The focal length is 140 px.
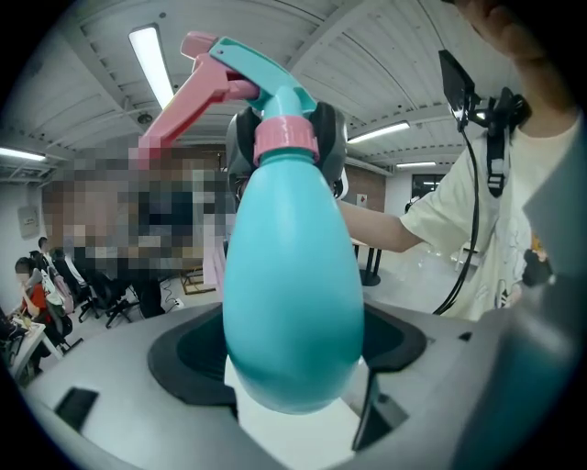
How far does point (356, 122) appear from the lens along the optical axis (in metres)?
2.248

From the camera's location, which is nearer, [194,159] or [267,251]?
[267,251]

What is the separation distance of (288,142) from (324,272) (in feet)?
0.255

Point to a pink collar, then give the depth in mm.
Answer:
(287, 138), 77 mm

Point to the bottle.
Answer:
[291, 274]

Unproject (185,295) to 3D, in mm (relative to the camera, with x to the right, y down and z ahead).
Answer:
(-1647, 923, 1741)

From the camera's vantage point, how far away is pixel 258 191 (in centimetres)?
7.6

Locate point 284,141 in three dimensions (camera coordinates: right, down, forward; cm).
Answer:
(-0.5, -5.8, 7.7)

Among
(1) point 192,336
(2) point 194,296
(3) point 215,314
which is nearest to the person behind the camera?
(1) point 192,336

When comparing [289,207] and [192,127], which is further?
[192,127]

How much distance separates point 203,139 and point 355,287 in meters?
3.280

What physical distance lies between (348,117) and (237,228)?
10.714ft

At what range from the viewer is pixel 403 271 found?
7.814 ft

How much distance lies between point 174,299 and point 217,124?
3160 mm

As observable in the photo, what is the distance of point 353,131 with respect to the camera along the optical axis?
8.386ft

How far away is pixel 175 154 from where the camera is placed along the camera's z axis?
1.970 metres

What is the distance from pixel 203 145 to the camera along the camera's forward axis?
2.183 meters

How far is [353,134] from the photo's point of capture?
2.564 metres

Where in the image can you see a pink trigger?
(184, 101)

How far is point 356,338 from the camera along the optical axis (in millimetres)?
65
